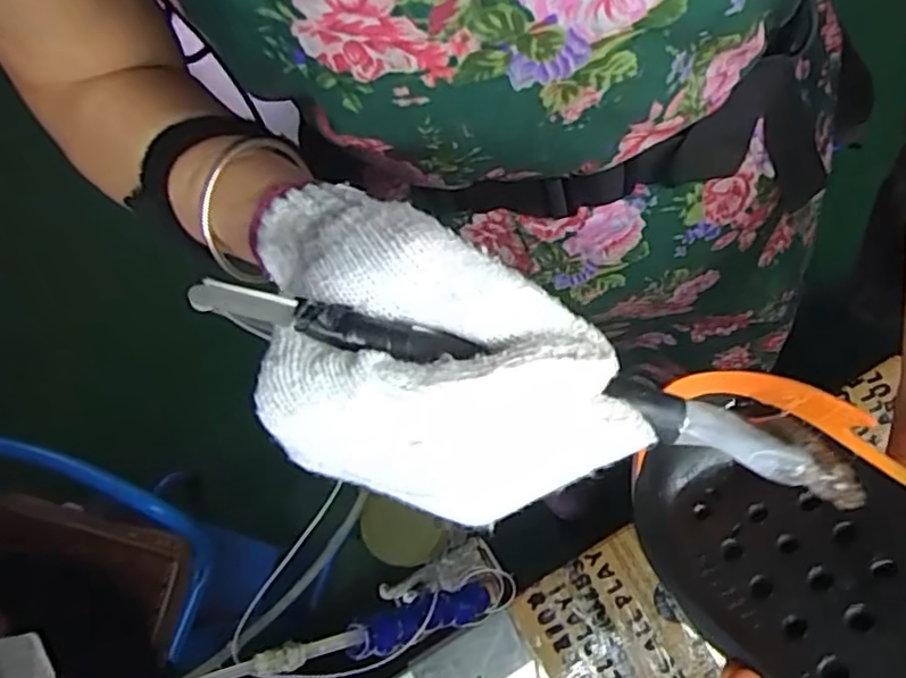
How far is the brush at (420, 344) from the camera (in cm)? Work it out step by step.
Edges: (207, 280), (857, 480)
Actual size across the line of sight ≈ 19.8 cm
Size in the image = √((857 - 207)² + (480 - 280)²) = 680 px
Focal length ≈ 690 px
Depth = focal length × actual size / size in the image = 690 × 19.8 / 680 = 20.1 cm
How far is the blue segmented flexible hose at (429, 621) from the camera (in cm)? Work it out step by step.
Edges: (347, 652), (492, 595)
Actual size across the line of sight ≈ 10.6 cm
Size in the image = √((492 - 347)² + (652 - 595)²) = 156 px
Depth = focal length × actual size / size in the image = 690 × 10.6 / 156 = 46.9 cm
